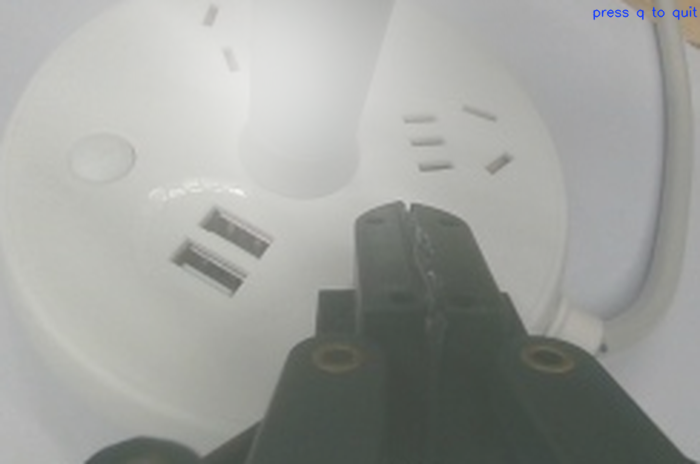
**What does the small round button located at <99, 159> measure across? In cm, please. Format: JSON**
{"estimate_cm": 1}

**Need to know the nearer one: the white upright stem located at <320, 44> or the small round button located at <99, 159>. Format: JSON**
{"estimate": "white upright stem"}

